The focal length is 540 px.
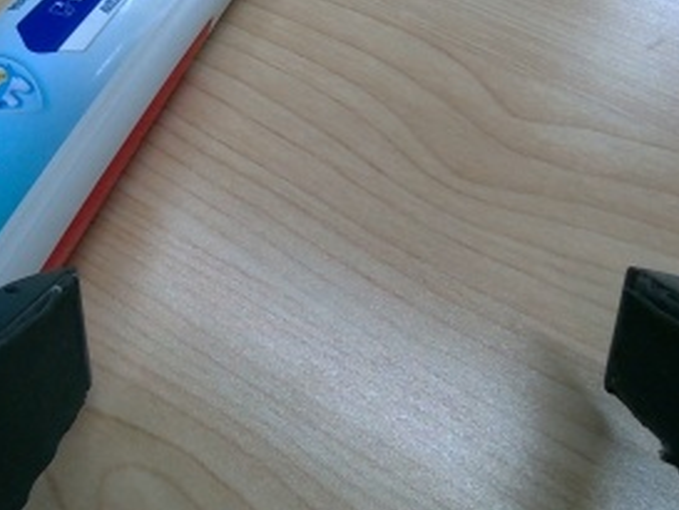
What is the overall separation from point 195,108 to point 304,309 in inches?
2.50

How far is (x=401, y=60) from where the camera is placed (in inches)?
5.88

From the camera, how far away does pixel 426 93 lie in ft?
0.47

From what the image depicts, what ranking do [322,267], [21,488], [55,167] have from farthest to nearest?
[322,267] → [55,167] → [21,488]

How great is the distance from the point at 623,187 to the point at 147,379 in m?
0.12

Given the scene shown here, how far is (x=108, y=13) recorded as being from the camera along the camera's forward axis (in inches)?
4.42

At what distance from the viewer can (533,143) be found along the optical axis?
137 millimetres

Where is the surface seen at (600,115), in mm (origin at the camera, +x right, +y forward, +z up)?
(66, 143, 36)

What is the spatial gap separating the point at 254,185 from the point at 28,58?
5.3 cm

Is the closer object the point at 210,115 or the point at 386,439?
the point at 386,439

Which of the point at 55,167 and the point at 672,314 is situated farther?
the point at 55,167

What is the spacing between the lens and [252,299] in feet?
0.38

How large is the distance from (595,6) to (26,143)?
15.7 cm

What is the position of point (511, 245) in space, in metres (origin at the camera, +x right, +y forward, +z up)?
(0.038, 0.123, 0.002)

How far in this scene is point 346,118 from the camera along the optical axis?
0.14 meters

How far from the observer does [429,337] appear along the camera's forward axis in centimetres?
11.2

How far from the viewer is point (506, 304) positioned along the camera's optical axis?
11.6 cm

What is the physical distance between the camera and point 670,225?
127 mm

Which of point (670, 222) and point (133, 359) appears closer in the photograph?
point (133, 359)

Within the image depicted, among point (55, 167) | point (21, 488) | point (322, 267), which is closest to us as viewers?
point (21, 488)

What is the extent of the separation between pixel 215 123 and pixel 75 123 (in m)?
0.04

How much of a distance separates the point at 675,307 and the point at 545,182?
0.198 ft

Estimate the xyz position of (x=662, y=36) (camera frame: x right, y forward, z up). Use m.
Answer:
(0.090, 0.157, 0.061)
